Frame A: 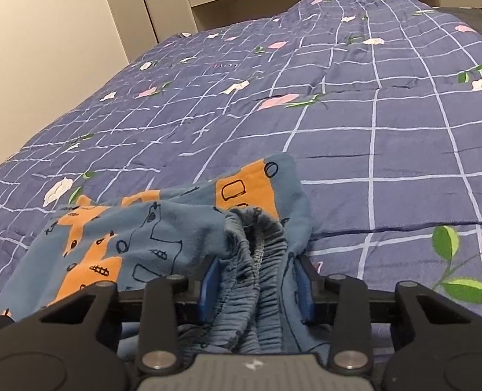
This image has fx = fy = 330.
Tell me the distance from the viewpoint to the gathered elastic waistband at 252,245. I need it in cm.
Somewhere near 15.0 centimetres.
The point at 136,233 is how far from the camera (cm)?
The depth is 19.1 centimetres.
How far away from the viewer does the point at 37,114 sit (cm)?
Depth: 136.9 centimetres.
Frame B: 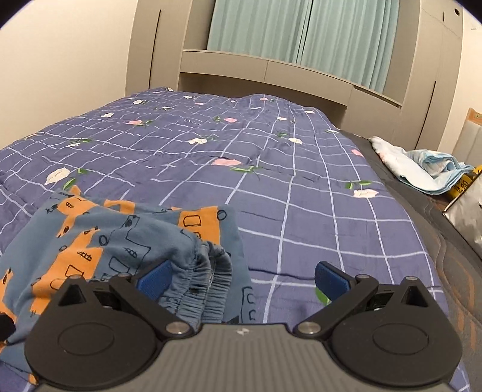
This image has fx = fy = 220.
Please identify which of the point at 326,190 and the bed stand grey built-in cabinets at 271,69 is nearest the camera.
The closer one is the point at 326,190.
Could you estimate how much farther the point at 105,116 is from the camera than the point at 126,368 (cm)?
53.2 centimetres farther.
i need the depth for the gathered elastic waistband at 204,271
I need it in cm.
14.8 centimetres, roughly.
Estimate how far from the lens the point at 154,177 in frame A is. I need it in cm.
The camera is 31.3 centimetres from the point at 154,177 in frame A.
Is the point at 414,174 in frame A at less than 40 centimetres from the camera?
Yes.
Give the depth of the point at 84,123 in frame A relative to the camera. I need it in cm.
57.7 centimetres or so.
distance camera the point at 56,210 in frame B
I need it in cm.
It's about 16.2 centimetres away.
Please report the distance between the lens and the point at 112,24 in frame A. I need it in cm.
Roughly 178.1 centimetres from the viewpoint.
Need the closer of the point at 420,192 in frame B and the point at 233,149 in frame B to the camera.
The point at 233,149 in frame B is closer.
